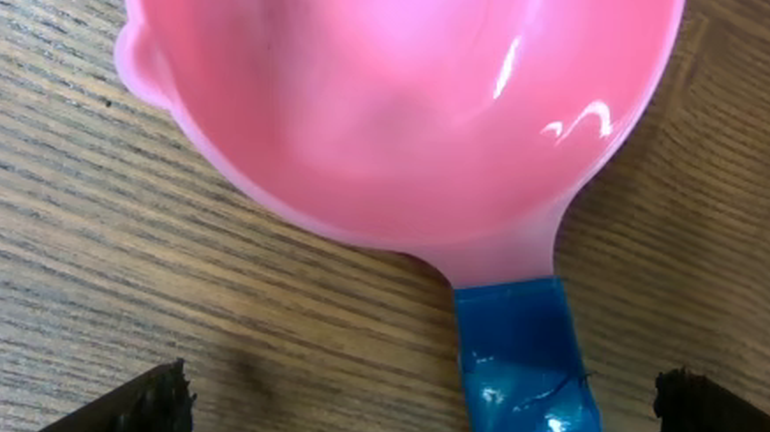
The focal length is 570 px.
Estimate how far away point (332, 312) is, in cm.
11.3
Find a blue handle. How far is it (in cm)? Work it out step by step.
Position in the image: (533, 409)
Edge pixels: (469, 412), (591, 391)
Size in pixels = √((591 - 469)² + (412 - 391)²) = 124 px
Real size ≈ 2.2 cm
Depth = focal length × real size / size in pixels = 570 × 2.2 / 124 = 10.1 cm
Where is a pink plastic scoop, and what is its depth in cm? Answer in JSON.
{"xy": [395, 44], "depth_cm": 10.5}
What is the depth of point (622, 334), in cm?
12.6
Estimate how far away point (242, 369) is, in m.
0.111
